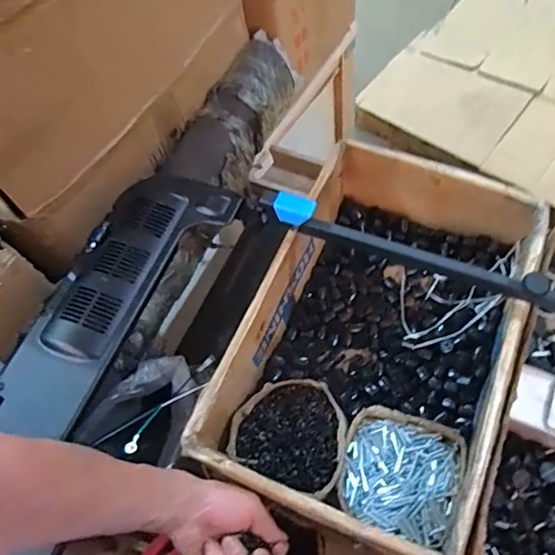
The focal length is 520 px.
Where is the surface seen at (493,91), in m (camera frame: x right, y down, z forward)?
(0.811, -0.697, 1.838)

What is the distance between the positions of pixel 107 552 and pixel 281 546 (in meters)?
0.297

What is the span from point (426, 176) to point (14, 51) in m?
0.573

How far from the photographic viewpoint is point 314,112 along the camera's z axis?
153.1 centimetres

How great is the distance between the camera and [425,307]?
838 millimetres

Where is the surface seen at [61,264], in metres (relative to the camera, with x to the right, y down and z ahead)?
(-0.297, -0.019, 0.775)

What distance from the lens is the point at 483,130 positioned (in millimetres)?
1751

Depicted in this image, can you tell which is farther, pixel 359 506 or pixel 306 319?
pixel 306 319

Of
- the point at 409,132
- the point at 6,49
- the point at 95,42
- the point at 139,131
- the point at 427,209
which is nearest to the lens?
the point at 6,49

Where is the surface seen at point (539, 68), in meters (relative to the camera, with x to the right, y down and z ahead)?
(1.012, -0.805, 1.869)

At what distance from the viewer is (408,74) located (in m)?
1.884

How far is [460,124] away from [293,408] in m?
1.411

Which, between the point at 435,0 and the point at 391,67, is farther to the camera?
the point at 435,0

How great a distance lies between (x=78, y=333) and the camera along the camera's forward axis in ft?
2.180

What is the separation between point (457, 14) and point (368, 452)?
1.975 metres

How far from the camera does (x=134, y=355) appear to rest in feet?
2.453

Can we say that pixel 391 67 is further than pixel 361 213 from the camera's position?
Yes

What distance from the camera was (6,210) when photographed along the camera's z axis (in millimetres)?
690

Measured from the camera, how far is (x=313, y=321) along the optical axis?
2.866ft

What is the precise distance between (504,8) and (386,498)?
2.129 metres

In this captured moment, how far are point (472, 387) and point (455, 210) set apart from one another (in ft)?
0.973

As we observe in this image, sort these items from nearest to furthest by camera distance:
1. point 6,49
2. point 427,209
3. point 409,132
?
point 6,49
point 427,209
point 409,132

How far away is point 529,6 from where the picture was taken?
6.704 ft
